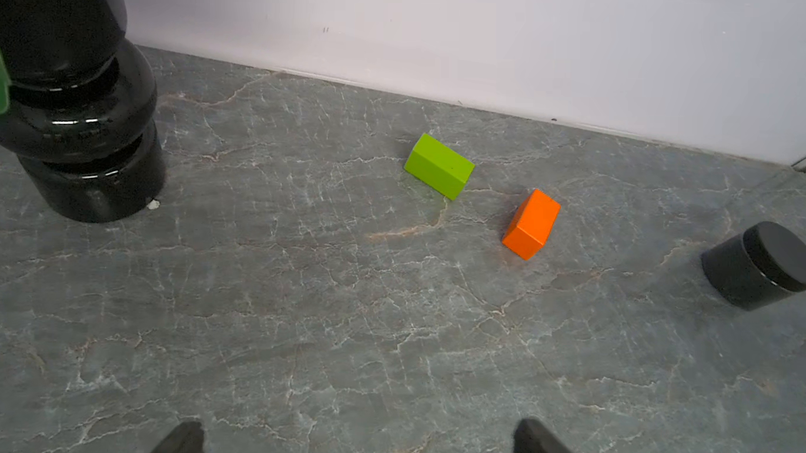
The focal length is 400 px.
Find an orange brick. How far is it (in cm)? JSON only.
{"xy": [531, 225], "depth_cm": 37.1}
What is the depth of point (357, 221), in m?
0.364
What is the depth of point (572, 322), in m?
0.360
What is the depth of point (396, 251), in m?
0.357
